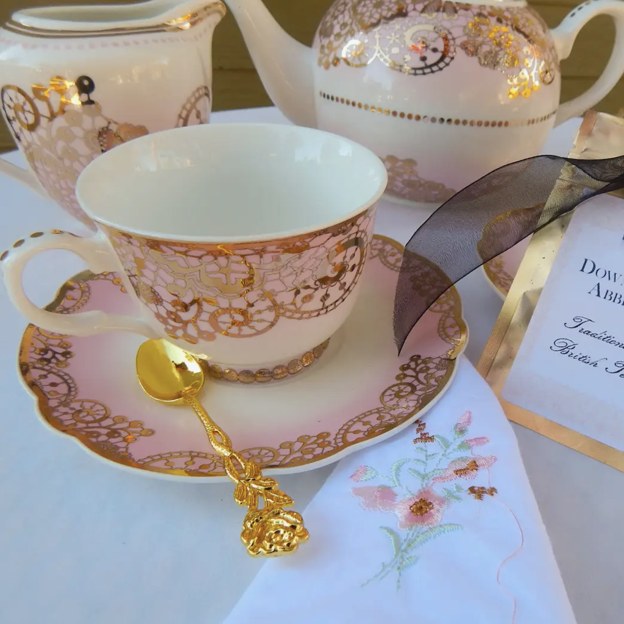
Question: Tell me how far into the scene the teacup rim sits, measured from the camera.
Answer: 0.242 m

Question: Tell me how far into the scene the saucer @ (250, 411) sits, measured from the camera.
Answer: 0.276 m

Question: Tell me how far into the scene the surface at (420, 489) sits, measured from the camera.
Answer: 0.240 m

